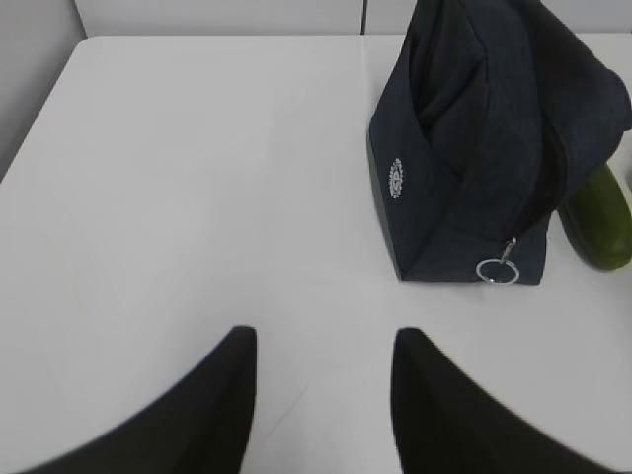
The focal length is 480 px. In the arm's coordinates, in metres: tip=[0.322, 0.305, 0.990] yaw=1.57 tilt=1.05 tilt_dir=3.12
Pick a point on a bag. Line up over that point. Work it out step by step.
Bag: pixel (499, 113)
Going straight down, the gripper lands: below the picture
Gap right in the picture ≈ 0.107 m
Gap up in the picture ≈ 0.187 m
Picture right, in the arm's axes = (cos(yaw), sin(yaw)) = (cos(1.57), sin(1.57)) = (0.001, 1.000)
Picture up, in the arm's axes = (-sin(yaw), cos(yaw)) = (-1.000, 0.001)
Move = gap right × picture right + gap up × picture up = 0.107 × (0.001, 1.000) + 0.187 × (-1.000, 0.001) = (-0.187, 0.107) m
Target = tip + move = (0.322, 0.305) + (-0.187, 0.107) = (0.135, 0.412) m
Length of the move = √((-0.187)² + 0.107²) = 0.215 m
Lined up before moving (within 0.02 m)? 0.215 ≥ 0.02, so no
